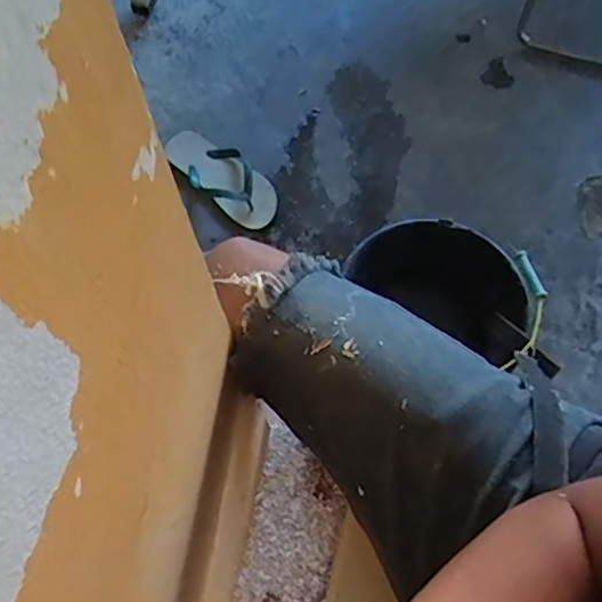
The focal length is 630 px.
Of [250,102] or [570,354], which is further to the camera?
[250,102]

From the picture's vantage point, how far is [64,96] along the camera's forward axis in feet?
0.59

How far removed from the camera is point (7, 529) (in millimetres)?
198

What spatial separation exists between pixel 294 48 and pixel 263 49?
0.245 feet

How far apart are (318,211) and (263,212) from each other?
0.350ft

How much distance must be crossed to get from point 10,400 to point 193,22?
4.665ft

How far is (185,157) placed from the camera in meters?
1.27

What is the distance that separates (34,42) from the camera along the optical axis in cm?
16.2

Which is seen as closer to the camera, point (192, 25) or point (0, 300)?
point (0, 300)

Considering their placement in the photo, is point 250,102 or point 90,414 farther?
point 250,102

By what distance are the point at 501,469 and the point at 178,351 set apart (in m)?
0.26

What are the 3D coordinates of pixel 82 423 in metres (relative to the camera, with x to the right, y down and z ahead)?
(-0.084, 0.047, 0.244)

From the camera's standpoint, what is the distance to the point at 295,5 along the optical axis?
4.749ft

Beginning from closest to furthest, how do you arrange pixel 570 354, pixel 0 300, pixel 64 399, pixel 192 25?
pixel 0 300 < pixel 64 399 < pixel 570 354 < pixel 192 25

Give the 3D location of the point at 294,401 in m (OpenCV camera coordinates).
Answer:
(-0.005, 0.087, 0.548)

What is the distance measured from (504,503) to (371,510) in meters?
0.11

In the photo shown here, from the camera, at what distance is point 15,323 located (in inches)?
7.08

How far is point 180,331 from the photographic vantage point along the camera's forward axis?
0.36 meters

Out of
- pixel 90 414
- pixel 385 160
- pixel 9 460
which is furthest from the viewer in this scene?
pixel 385 160

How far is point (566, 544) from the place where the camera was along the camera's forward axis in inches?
12.51

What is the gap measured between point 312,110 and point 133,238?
3.738 ft

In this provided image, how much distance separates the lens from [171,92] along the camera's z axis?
4.363 ft

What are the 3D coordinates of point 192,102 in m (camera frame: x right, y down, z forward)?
(-0.230, -0.421, 1.334)
